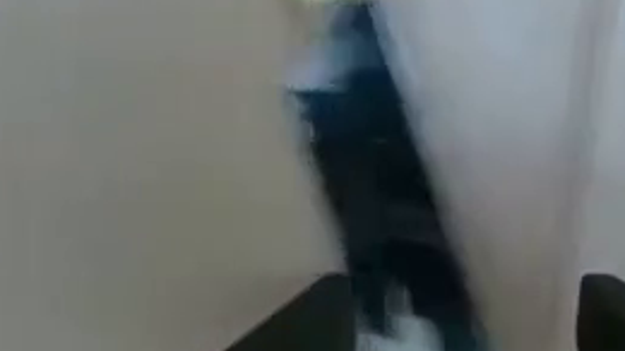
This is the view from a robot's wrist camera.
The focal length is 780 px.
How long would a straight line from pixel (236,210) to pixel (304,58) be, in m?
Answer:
around 0.023 metres
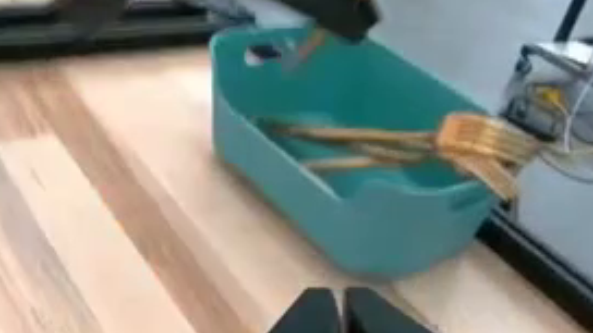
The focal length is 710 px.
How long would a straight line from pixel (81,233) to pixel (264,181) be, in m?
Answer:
around 0.124 metres
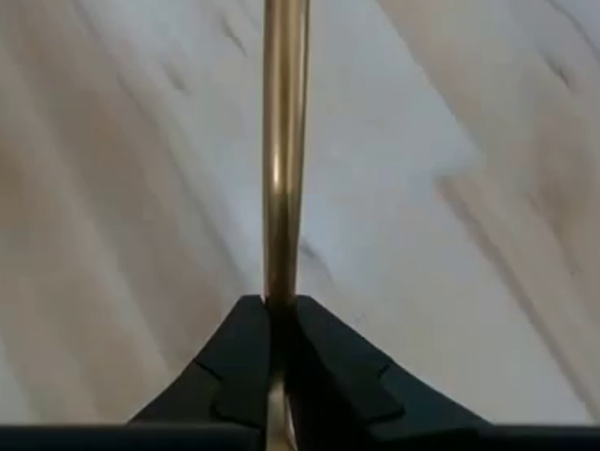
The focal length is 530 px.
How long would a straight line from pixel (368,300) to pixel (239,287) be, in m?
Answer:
around 0.043 metres
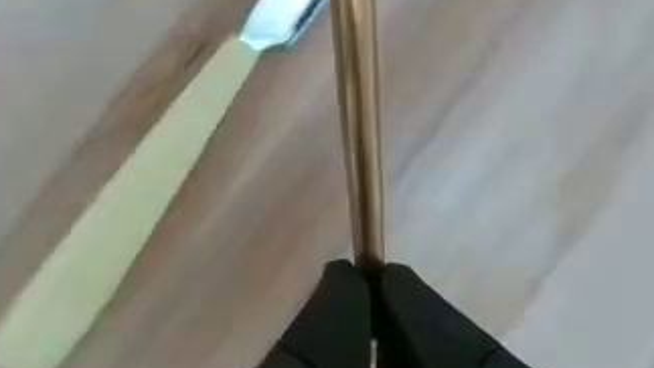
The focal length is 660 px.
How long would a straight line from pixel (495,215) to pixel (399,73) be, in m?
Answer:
around 0.048 metres
